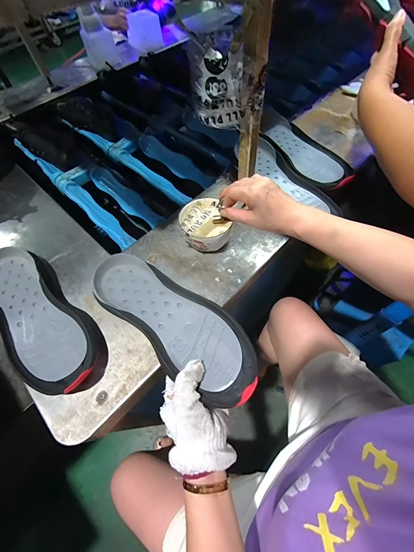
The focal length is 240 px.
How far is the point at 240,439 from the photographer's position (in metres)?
0.87

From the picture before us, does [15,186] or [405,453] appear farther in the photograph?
[15,186]

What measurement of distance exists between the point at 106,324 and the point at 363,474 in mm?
394

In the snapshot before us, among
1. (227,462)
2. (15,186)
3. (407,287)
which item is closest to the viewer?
(227,462)

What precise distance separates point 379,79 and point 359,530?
1.891ft

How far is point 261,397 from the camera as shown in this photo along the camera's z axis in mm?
941

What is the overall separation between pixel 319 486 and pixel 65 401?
1.152 ft

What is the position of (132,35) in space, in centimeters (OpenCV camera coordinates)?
(-35.0, -112.7, 111.7)

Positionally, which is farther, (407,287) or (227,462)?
(407,287)

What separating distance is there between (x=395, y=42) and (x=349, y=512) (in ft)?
2.07

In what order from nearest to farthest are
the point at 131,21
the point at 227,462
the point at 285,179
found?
the point at 227,462 → the point at 285,179 → the point at 131,21

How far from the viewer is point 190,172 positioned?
2.288 ft

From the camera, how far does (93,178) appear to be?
750 mm

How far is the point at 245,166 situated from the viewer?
467mm

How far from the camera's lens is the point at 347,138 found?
64.4 centimetres

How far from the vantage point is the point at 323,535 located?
0.20 metres

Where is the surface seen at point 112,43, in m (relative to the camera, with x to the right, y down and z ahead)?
(-0.414, -1.013, 1.037)

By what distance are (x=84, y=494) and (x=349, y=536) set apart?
1024mm

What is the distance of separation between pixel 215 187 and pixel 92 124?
0.58 m

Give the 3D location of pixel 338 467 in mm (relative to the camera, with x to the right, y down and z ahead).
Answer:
(135, 198, 246)

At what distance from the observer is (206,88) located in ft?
1.20

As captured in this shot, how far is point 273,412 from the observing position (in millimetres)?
918

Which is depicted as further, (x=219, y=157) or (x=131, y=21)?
(x=131, y=21)
